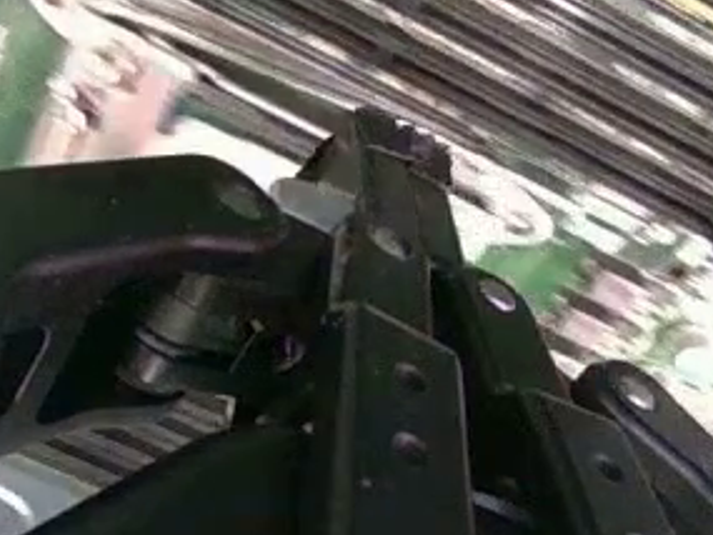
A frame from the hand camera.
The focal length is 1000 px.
The camera sees point (188, 101) at a depth of 17.2 cm.
The camera sees point (268, 496) at a depth of 8.0 cm.
The camera sees point (611, 506) at a depth of 8.8 cm.
The camera sees point (629, 321) at a depth of 20.1 cm.
The camera sees point (569, 451) at a depth of 9.3 cm.
The camera sees point (656, 458) at a depth of 11.0 cm.
The depth of point (491, 76) is 17.3 cm.
In the real scene, point (611, 506) and point (268, 496) are separated by 3.0 cm, point to point.
